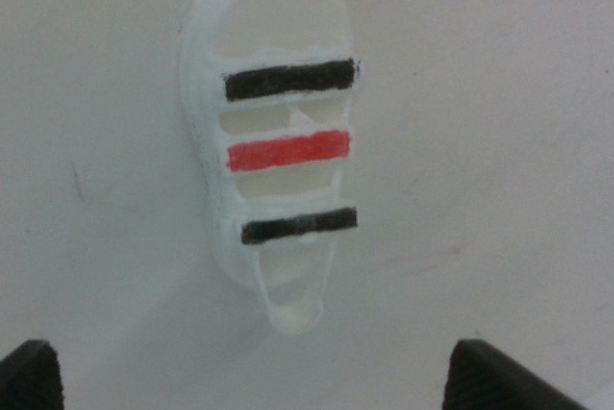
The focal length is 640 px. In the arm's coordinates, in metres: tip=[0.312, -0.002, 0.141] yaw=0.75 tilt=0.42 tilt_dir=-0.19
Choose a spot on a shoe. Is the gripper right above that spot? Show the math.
Shoe: pixel (271, 141)
Going straight down, the gripper lands at: (152, 82)
Gap right in the image ≈ 0.029 m
Gap up in the image ≈ -0.004 m
Image right, in the arm's axes = (cos(yaw), sin(yaw)) = (cos(0.75), sin(0.75)) = (0.732, 0.682)
Image up, in the arm's axes = (-sin(yaw), cos(yaw)) = (-0.682, 0.732)
Move = gap right × image right + gap up × image up = 0.029 × (0.732, 0.682) + (-0.004) × (-0.682, 0.732) = (0.024, 0.017) m
New position = tip + move = (0.312, -0.002) + (0.024, 0.017) = (0.336, 0.015) m
Distance to move = √(0.024² + 0.017²) = 0.029 m
Lined up (within 0.02 m)? 0.029 ≥ 0.02, so no
